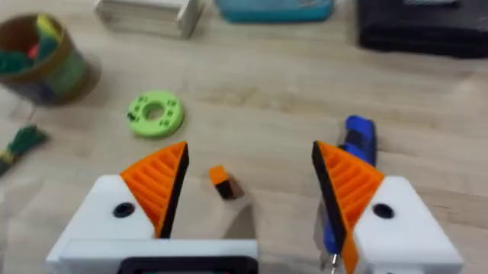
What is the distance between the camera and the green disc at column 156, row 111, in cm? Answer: 47.6 cm
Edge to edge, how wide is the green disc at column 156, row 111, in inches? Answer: 3.6 in
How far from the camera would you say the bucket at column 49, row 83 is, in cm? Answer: 43.9 cm
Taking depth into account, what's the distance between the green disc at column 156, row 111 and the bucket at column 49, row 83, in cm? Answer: 16.6 cm
